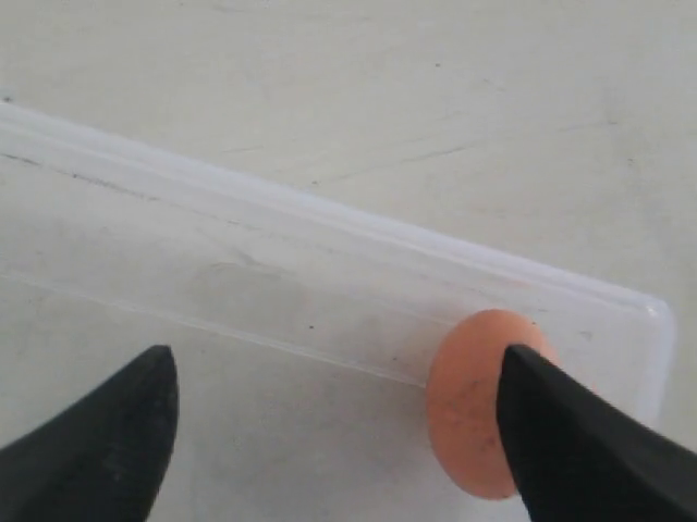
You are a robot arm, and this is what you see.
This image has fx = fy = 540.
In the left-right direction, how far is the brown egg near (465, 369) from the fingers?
right: 37 millimeters

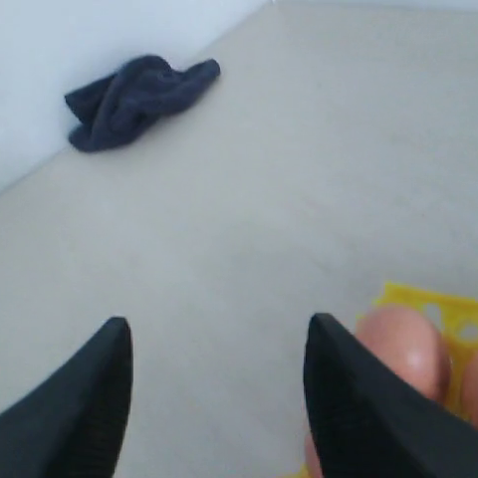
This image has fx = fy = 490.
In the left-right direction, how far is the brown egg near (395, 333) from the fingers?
right: 78 millimeters

